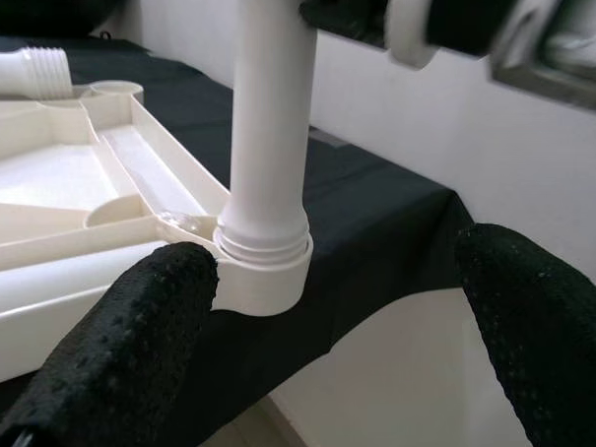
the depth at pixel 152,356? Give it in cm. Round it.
around 7cm

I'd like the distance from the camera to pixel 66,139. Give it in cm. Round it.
around 36cm

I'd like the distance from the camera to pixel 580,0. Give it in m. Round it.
around 0.09m

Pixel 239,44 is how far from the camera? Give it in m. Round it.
around 0.16m

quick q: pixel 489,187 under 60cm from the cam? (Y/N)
Y

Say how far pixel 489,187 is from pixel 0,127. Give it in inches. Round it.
around 16in

